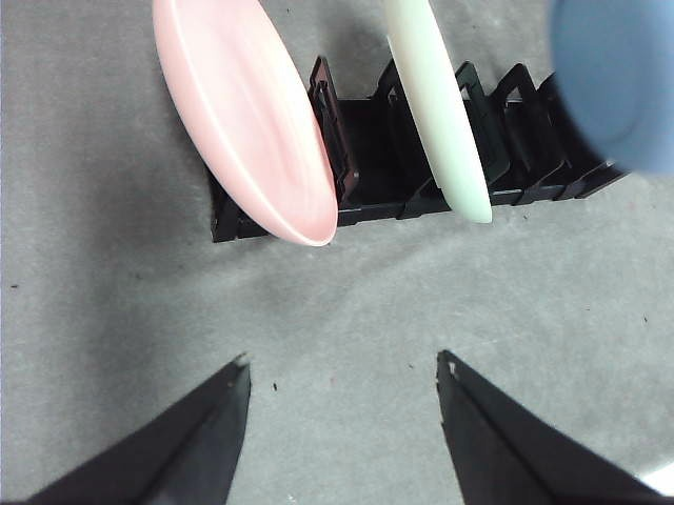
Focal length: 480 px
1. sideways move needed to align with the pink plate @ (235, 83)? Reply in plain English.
The off-center distance of the pink plate @ (235, 83) from the gripper centerline is 74 millimeters left.
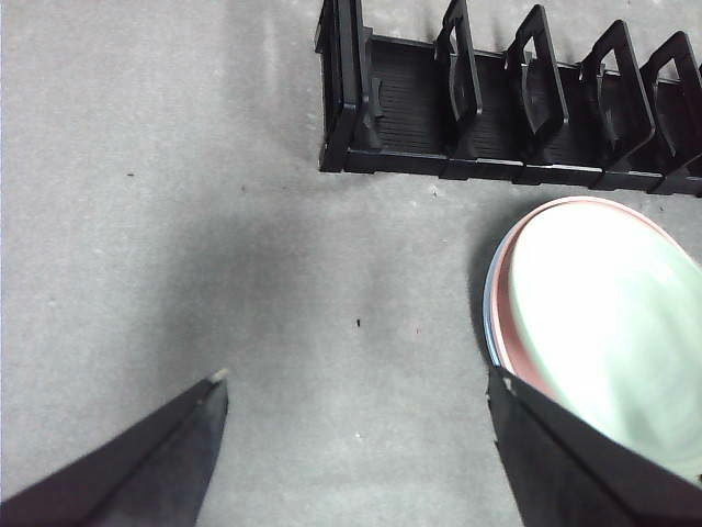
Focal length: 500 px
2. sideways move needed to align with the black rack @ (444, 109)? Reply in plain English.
The off-center distance of the black rack @ (444, 109) from the gripper centerline is 67 millimeters right.
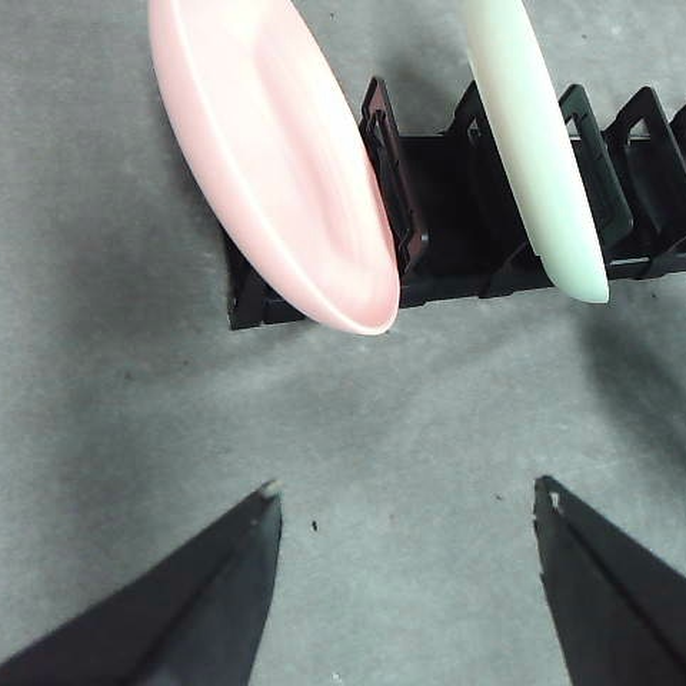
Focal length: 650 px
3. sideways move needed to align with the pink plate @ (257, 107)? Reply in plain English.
The off-center distance of the pink plate @ (257, 107) from the gripper centerline is 76 millimeters left.
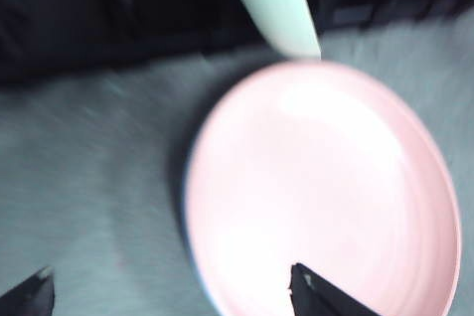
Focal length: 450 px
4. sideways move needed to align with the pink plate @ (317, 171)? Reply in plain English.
The off-center distance of the pink plate @ (317, 171) from the gripper centerline is 102 millimeters right.
